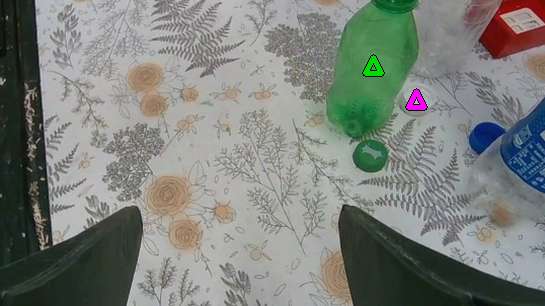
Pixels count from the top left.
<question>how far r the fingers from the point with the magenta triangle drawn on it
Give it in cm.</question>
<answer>~31.3 cm</answer>
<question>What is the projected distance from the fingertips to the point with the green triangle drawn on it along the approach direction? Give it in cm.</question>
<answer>~16.8 cm</answer>
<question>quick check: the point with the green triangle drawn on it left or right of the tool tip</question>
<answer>Right</answer>
